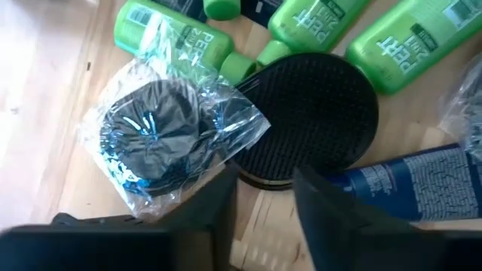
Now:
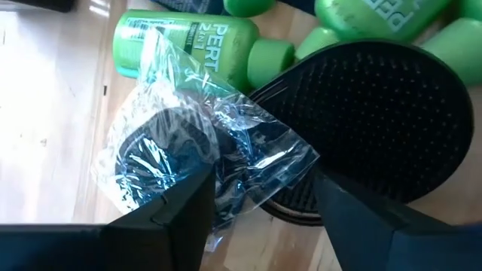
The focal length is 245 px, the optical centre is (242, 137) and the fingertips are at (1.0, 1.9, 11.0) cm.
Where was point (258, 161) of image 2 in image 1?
[227, 126]
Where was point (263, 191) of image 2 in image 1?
[227, 150]
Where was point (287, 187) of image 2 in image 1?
[245, 148]
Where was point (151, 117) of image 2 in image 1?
[145, 84]
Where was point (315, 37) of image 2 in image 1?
[272, 46]
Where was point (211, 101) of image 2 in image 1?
[196, 77]
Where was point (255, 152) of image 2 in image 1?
[225, 119]
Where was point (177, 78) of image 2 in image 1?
[172, 56]
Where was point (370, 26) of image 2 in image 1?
[307, 41]
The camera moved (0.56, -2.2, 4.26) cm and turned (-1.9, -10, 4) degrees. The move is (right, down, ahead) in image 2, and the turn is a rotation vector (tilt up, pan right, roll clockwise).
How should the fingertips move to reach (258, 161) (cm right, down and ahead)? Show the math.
Match in image 1: (227, 126)
Lens distortion: small
Corrected for the turn = (227, 126) rotated by (1.9, 10, -4) degrees = (269, 117)
Disparity in y = 117 - 161 = -44 px
Pixels from centre = 117 - 137 = -20 px
Depth = (focal length · move down - pixels from centre · move ahead) / disparity = (245 · (-2.2) - (-20) · 4.26) / (-44) = (-539 - (-85.2)) / (-44) = -453.8 / (-44) = 10.3 cm
Right of the camera = (x - centre x) · depth / focal length = (258 - 242) · 10.3 / 245 = 0.7 cm
Down from the camera = (y - centre y) · depth / focal length = (161 - 137) · 10.3 / 245 = 1.0 cm
From the fingertips = (right, down, depth) - fingertips = (0.7, 1.0, 10.3) - (1.0, 1.9, 11.0) = (-0.3, -0.9, -0.7) cm
If I closed now, would that point be between the fingertips? maybe
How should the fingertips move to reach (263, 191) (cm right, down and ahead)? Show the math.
Match in image 1: (227, 150)
Lens distortion: small
Corrected for the turn = (227, 150) rotated by (1.9, 10, -4) degrees = (271, 141)
Disparity in y = 141 - 191 = -50 px
Pixels from centre = 141 - 137 = 4 px
Depth = (focal length · move down - pixels from centre · move ahead) / disparity = (245 · (-2.2) - 4 · 4.26) / (-50) = (-539 - 17.04) / (-50) = -556.04 / (-50) = 11.1 cm
Right of the camera = (x - centre x) · depth / focal length = (263 - 242) · 11.1 / 245 = 1.0 cm
Down from the camera = (y - centre y) · depth / focal length = (191 - 137) · 11.1 / 245 = 2.4 cm
From the fingertips = (right, down, depth) - fingertips = (1.0, 2.4, 11.1) - (1.0, 1.9, 11.0) = (0.0, 0.5, 0.1) cm
If I closed now, would that point be between the fingertips? yes
